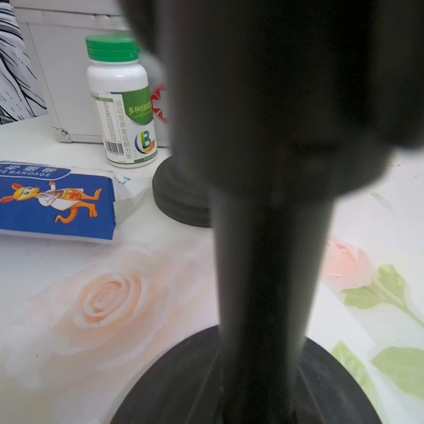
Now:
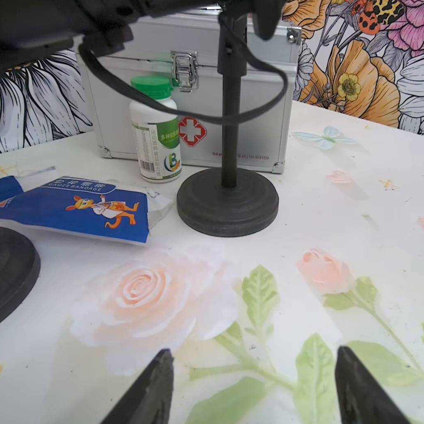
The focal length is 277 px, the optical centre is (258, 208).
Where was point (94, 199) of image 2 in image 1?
[40, 186]
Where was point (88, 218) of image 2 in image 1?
[31, 211]
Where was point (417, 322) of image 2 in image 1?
out of view
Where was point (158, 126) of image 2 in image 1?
[124, 96]
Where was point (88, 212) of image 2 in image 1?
[31, 204]
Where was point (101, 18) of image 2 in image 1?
moved
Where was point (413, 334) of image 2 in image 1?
out of view
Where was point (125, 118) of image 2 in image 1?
[83, 91]
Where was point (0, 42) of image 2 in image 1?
moved
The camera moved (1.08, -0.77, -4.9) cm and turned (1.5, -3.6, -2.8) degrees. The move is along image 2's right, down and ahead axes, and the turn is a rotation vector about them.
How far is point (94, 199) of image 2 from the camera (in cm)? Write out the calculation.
Match in image 1: (40, 186)
Lens distortion: small
With the camera's turn undone = (40, 186) rotated by (-1.5, 3.6, 2.8) degrees = (68, 184)
Shift in x = 68 - 94 = -26 px
Pixels from centre = 68 - 258 = -190 px
Depth = (focal length · move right - pixels from centre · move ahead) / shift = (277 · 1.08 - (-190) · (-4.9)) / (-26) = (299.16 - 931) / (-26) = -631.84 / (-26) = 24.3 cm
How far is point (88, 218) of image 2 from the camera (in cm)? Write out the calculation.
Match in image 1: (31, 211)
Lens distortion: small
With the camera's turn undone = (31, 211) rotated by (-1.5, 3.6, 2.8) degrees = (59, 208)
Shift in x = 59 - 88 = -29 px
Pixels from centre = 59 - 258 = -199 px
Depth = (focal length · move right - pixels from centre · move ahead) / shift = (277 · 1.08 - (-199) · (-4.9)) / (-29) = (299.16 - 975.1) / (-29) = -675.94 / (-29) = 23.3 cm
